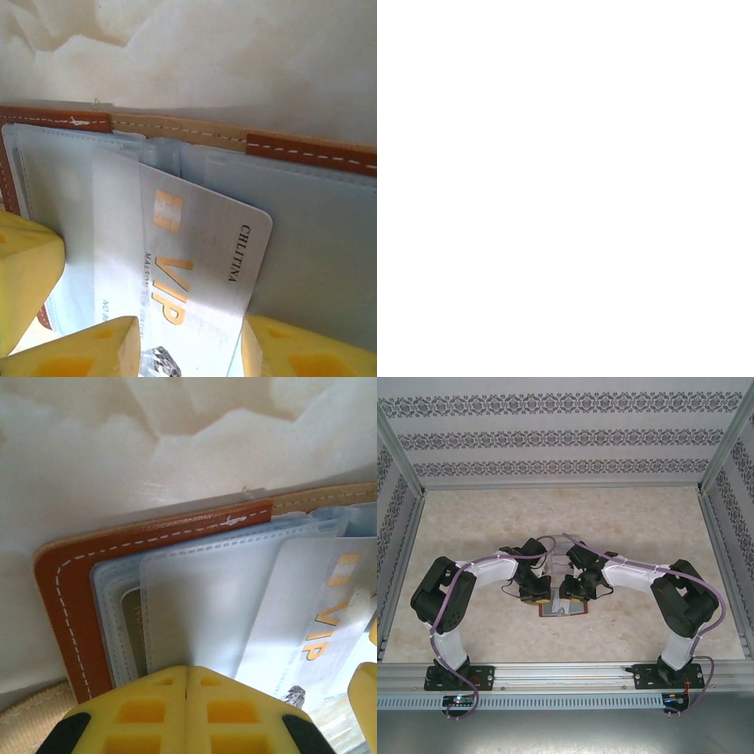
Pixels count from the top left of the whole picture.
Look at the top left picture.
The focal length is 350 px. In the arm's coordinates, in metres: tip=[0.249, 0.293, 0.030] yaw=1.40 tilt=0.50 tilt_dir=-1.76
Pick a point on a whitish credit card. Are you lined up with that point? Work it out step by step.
Whitish credit card: at (197, 268)
Spot straight below the gripper: (206, 311)
Gap right in the picture ≈ -0.003 m
Gap up in the picture ≈ 0.014 m
Picture right, in the arm's axes = (cos(yaw), sin(yaw)) = (cos(1.40), sin(1.40)) = (0.170, 0.985)
Picture up, in the arm's axes = (-sin(yaw), cos(yaw)) = (-0.985, 0.170)
Move = gap right × picture right + gap up × picture up = -0.003 × (0.170, 0.985) + 0.014 × (-0.985, 0.170) = (-0.014, -0.001) m
Target = tip + move = (0.249, 0.293) + (-0.014, -0.001) = (0.235, 0.292) m
Distance to move = √((-0.014)² + (-0.001)²) = 0.014 m
Lined up (within 0.02 m)? 0.014 < 0.02, so yes
